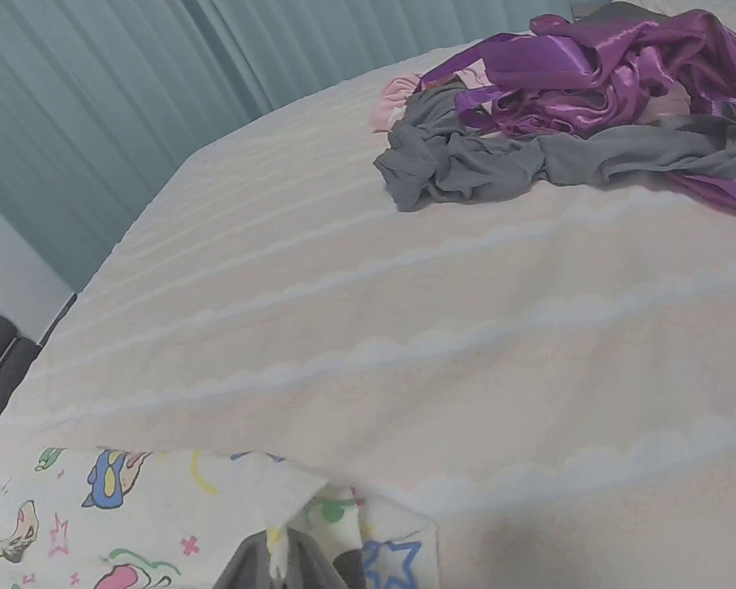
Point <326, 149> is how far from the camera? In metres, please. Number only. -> 0.492
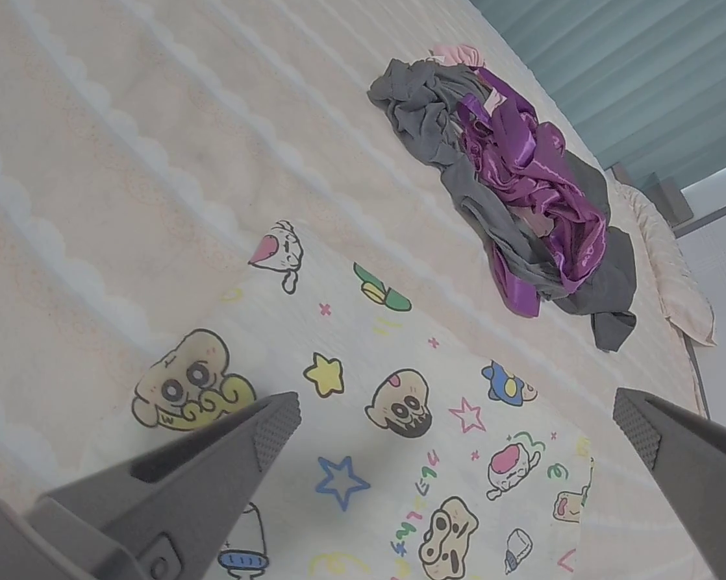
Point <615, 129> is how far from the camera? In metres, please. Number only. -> 1.199
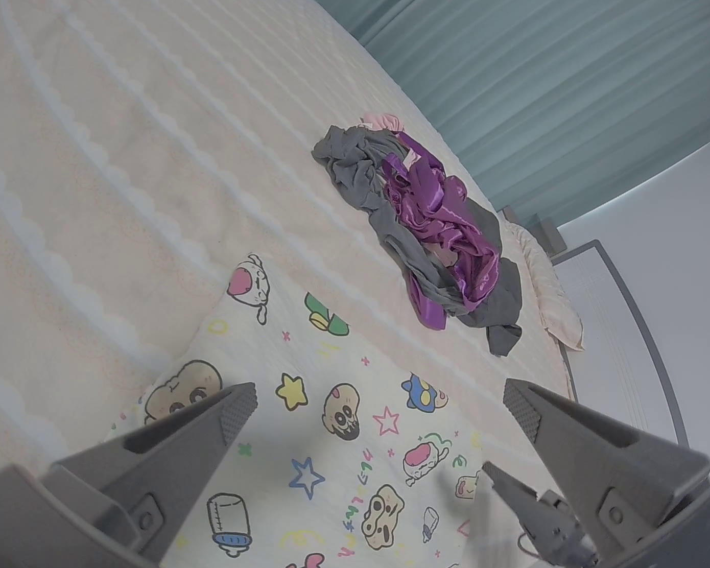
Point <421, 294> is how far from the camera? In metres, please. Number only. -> 0.346
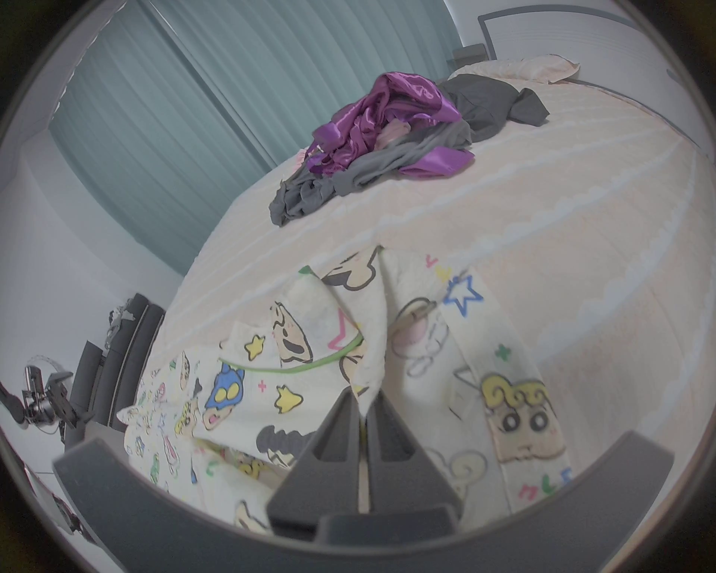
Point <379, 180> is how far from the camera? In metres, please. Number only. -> 0.244
